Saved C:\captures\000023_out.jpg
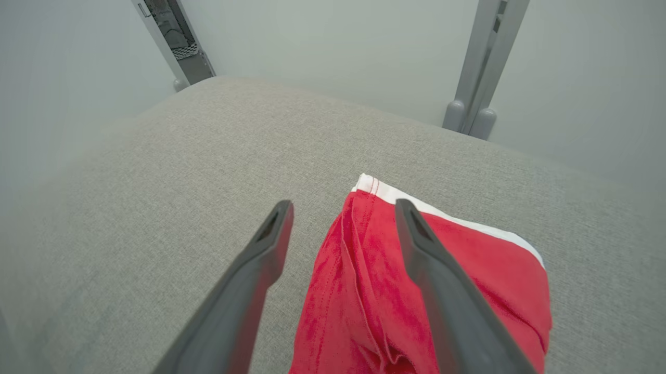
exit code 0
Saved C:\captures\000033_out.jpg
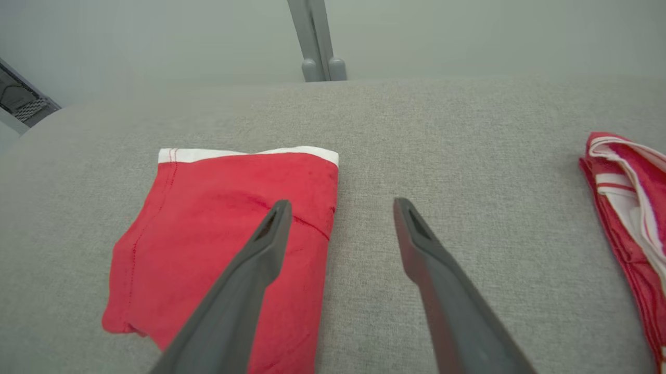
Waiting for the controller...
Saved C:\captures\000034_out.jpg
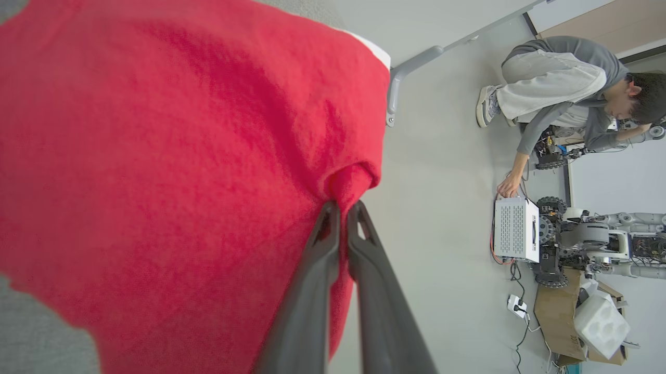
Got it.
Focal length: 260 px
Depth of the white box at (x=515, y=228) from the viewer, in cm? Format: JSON {"value_cm": 138.3}
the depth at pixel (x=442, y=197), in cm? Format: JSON {"value_cm": 120.1}
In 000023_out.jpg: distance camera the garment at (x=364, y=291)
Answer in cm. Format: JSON {"value_cm": 15.0}
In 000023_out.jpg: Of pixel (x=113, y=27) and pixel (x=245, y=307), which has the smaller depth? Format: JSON {"value": "pixel (x=245, y=307)"}
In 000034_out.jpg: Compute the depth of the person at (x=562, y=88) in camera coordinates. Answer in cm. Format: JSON {"value_cm": 124.2}
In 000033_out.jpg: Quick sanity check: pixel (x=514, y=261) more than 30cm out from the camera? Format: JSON {"value": false}
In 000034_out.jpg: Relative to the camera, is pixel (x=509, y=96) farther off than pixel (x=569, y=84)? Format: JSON {"value": true}
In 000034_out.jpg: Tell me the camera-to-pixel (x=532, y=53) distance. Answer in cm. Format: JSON {"value_cm": 138.1}
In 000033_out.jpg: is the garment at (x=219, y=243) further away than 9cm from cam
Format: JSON {"value": true}
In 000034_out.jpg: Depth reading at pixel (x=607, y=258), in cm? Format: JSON {"value_cm": 165.5}
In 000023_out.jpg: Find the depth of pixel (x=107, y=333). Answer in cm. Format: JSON {"value_cm": 22.5}
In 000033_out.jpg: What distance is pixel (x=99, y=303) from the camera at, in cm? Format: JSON {"value_cm": 21.3}
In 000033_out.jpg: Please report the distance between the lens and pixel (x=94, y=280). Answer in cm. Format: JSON {"value_cm": 22.6}
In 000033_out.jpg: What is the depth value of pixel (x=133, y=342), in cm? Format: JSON {"value_cm": 19.2}
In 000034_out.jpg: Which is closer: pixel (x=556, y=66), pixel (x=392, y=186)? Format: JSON {"value": "pixel (x=392, y=186)"}
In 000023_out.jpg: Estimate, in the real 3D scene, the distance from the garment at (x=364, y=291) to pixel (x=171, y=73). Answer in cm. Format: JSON {"value_cm": 96.7}
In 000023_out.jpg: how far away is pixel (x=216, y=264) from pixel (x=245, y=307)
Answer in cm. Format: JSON {"value_cm": 20.4}
